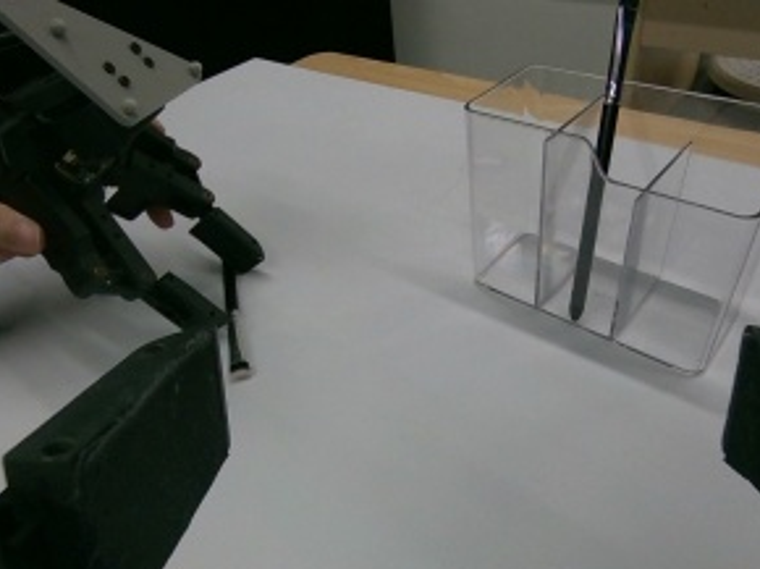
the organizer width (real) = 13 cm
